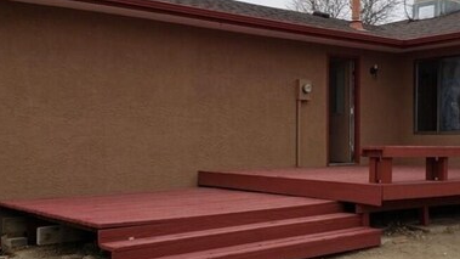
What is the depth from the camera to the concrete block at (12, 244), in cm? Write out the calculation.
Opposite edges: (0, 243), (28, 244)
Actual size parallel to the image plane ≈ 25.9 cm
Size in pixels = √((28 - 0)² + (244 - 243)²) = 28 px
Focal length ≈ 560 px
Distance = focal length · actual size / size in pixels = 560 · 25.9 / 28 = 518.0 cm
